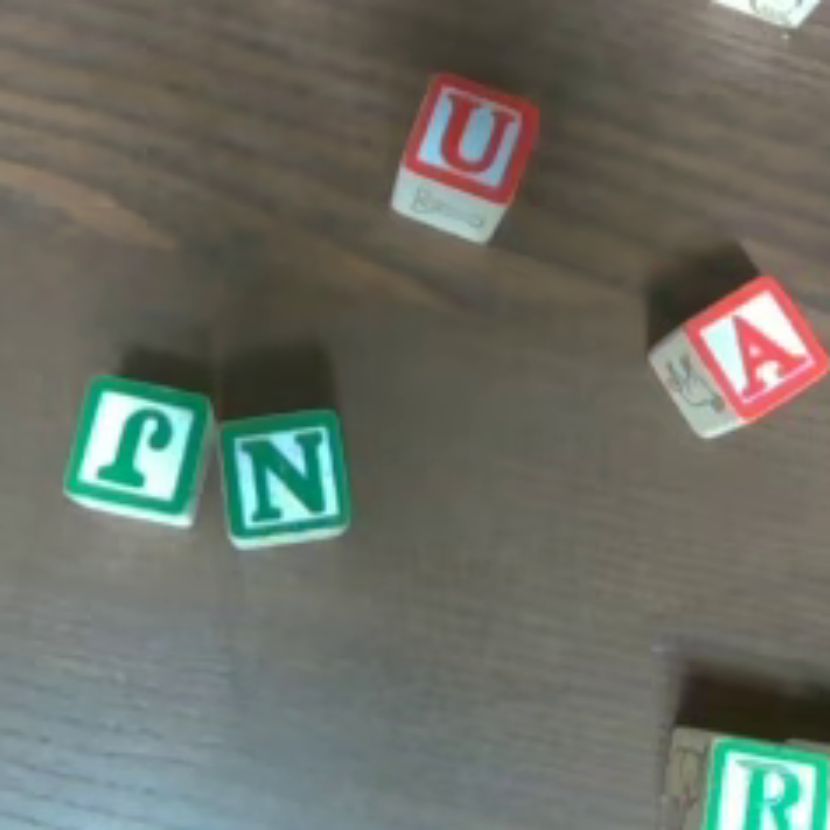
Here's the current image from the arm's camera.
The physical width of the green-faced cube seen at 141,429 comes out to 3cm.
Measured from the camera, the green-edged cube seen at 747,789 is 27cm away.
